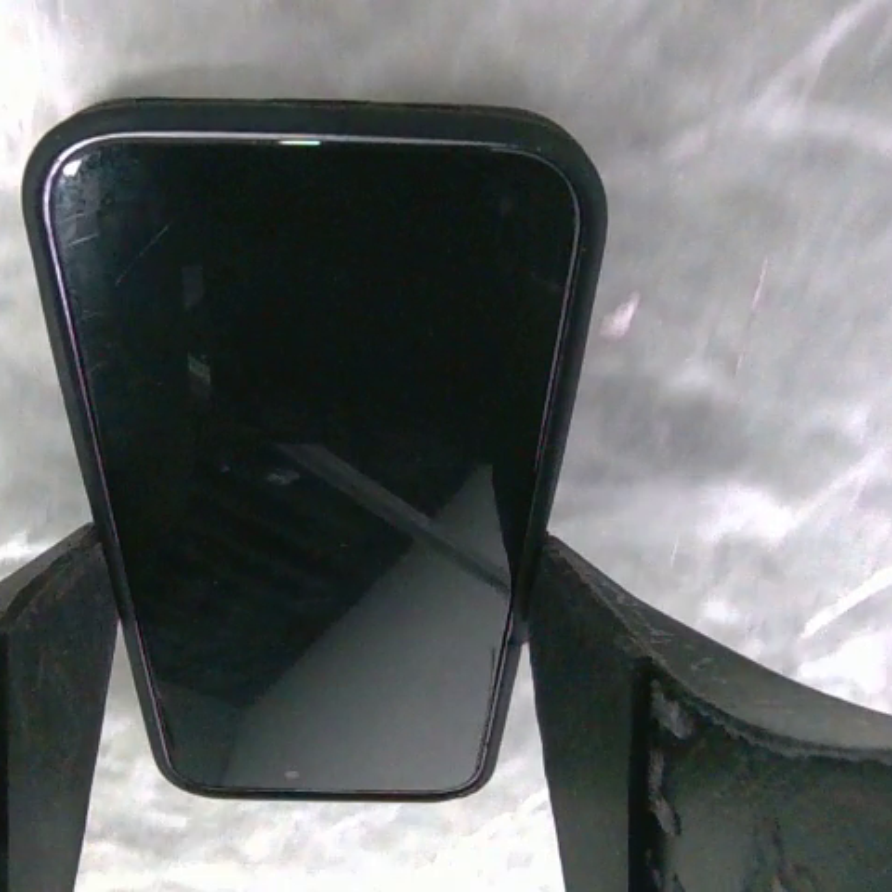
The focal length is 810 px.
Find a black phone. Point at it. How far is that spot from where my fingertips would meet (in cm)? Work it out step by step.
Where the fingertips would meet: at (331, 545), depth ~ 14.9 cm
Black phone: at (318, 261), depth ~ 10.8 cm
Forward = object depth - fingertip depth = 10.8 - 14.9 = -4.1 cm
Right of the fingertips ~ 0.0 cm
Down from the fingertips ~ -4.3 cm
Distance = sqrt(forward**2 + right**2 + down**2) = sqrt((-4.1)**2 + 0.0**2 + (-4.3)**2) = 5.9 cm
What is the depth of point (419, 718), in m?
0.163
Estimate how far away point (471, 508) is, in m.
0.132
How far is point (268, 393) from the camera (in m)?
0.119
